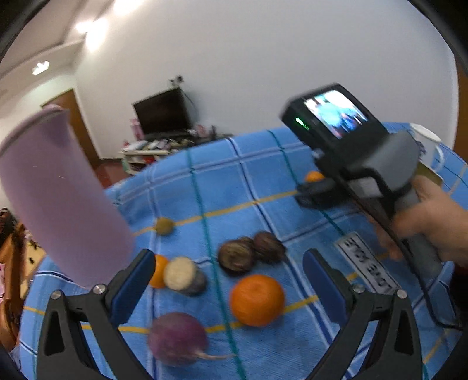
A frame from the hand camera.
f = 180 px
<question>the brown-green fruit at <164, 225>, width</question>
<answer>2.7 centimeters.</answer>
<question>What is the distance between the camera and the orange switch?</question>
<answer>Orange switch not visible.</answer>
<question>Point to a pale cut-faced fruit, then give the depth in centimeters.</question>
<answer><182, 274>, 15.0 centimeters</answer>
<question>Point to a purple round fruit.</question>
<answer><177, 337></answer>
